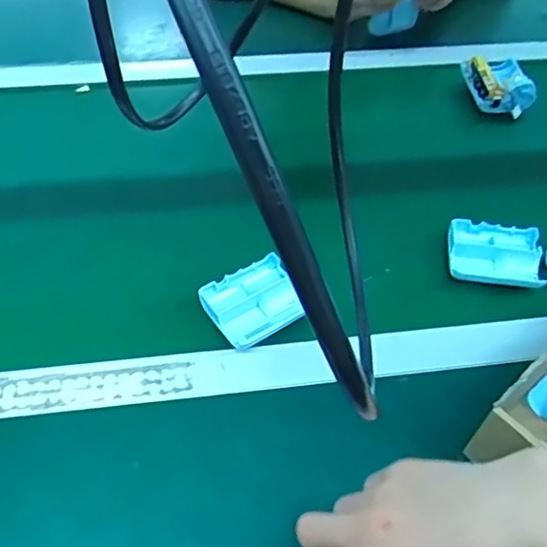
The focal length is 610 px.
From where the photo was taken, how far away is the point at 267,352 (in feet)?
1.616

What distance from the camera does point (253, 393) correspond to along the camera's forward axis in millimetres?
467

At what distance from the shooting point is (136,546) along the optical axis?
16.41 inches

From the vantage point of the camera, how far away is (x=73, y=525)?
41.0 cm

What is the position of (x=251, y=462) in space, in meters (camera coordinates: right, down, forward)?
(-0.017, 0.144, 0.454)

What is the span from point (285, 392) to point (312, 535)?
0.421ft

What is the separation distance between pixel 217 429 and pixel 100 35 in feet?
1.098

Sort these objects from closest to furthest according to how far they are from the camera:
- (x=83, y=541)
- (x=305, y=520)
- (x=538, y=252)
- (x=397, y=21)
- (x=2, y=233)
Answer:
(x=305, y=520)
(x=83, y=541)
(x=538, y=252)
(x=2, y=233)
(x=397, y=21)

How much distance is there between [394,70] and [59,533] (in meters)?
0.722

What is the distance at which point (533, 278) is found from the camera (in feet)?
1.780

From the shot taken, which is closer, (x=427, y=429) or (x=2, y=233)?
(x=427, y=429)

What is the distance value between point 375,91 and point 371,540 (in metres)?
0.724

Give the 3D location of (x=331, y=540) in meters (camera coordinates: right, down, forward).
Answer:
(0.033, 0.154, 0.345)

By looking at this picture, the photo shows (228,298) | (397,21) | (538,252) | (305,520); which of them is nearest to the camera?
(305,520)

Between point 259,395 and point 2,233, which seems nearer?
point 259,395

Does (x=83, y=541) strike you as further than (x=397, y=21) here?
No

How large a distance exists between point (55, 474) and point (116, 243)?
29.0 cm

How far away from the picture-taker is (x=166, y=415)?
0.457 m

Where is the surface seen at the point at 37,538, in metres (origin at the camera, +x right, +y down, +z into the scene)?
(-0.160, 0.180, 0.398)

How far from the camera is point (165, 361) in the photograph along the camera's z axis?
1.586ft

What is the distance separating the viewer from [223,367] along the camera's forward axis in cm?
48.1

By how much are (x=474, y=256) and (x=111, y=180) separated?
376 mm

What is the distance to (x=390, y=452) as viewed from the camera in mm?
449
